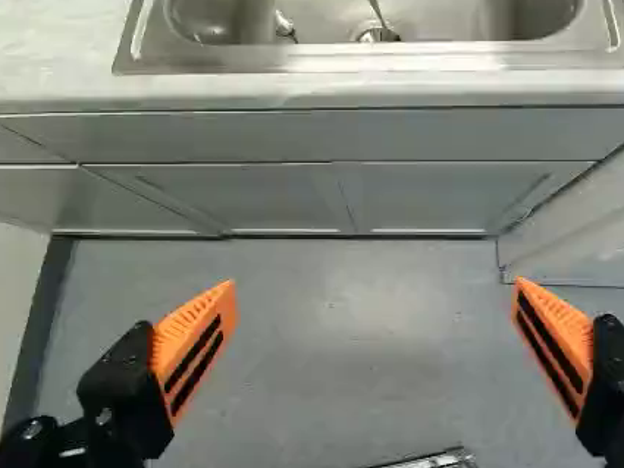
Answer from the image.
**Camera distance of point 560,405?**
Depth: 964 millimetres.

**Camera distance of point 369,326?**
Depth: 1117 millimetres.

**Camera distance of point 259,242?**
Depth: 1238 millimetres.

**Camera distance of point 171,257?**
Depth: 1283 millimetres.

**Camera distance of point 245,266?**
Depth: 1230 millimetres.

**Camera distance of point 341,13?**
Depth: 662 millimetres.

